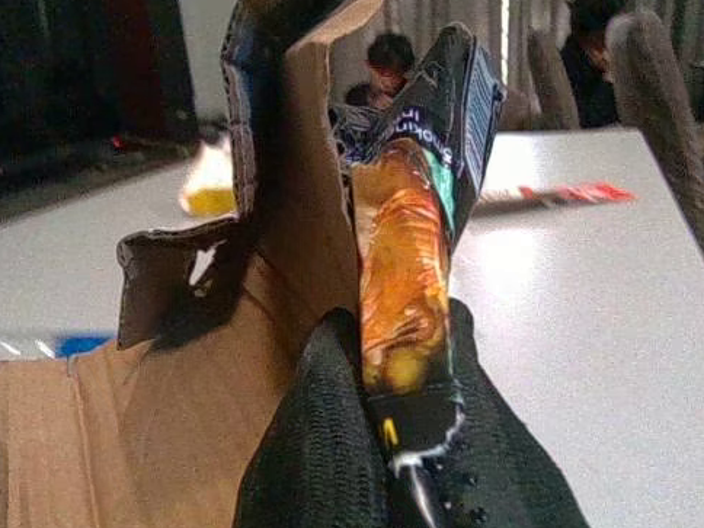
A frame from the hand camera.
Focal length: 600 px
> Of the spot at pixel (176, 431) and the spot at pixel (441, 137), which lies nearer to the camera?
I'd say the spot at pixel (441, 137).
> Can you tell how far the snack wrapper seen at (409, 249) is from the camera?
The snack wrapper seen at (409, 249) sits about 7.5 centimeters away.
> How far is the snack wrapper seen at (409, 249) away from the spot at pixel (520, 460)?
About 2.8 centimeters, straight-line.
